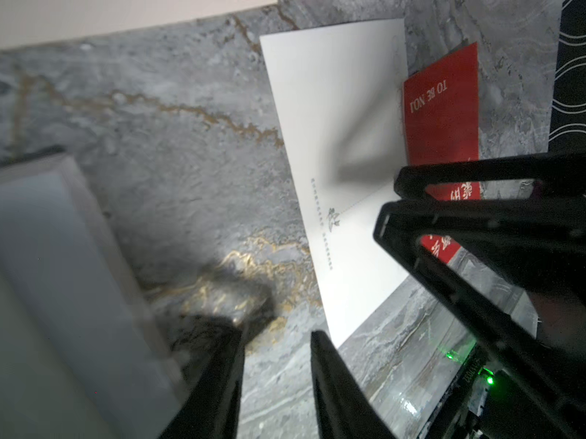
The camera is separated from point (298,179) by 10.5 cm.
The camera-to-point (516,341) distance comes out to 7.9 cm.
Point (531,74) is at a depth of 27.3 cm.
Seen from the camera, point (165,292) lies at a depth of 7.9 cm.
